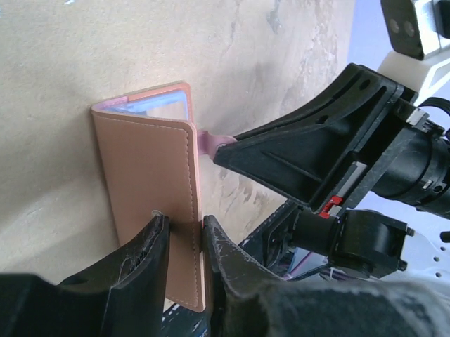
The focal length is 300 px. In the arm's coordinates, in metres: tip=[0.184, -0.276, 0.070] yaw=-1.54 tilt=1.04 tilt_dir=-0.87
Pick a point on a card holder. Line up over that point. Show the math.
Card holder: pixel (148, 144)
Spot straight below the gripper: (180, 220)
Gap right in the picture ≈ -0.004 m
Gap up in the picture ≈ 0.037 m
Picture right, in the arm's axes = (cos(yaw), sin(yaw)) = (cos(-1.54), sin(-1.54)) = (0.031, -1.000)
Picture up, in the arm's axes = (-sin(yaw), cos(yaw)) = (1.000, 0.031)
Move = gap right × picture right + gap up × picture up = -0.004 × (0.031, -1.000) + 0.037 × (1.000, 0.031) = (0.037, 0.005) m
Goal = tip + move = (0.184, -0.276) + (0.037, 0.005) = (0.221, -0.271) m
Length of the move = √(0.037² + 0.005²) = 0.037 m
Lined up before moving (within 0.02 m)? 0.037 ≥ 0.02, so no
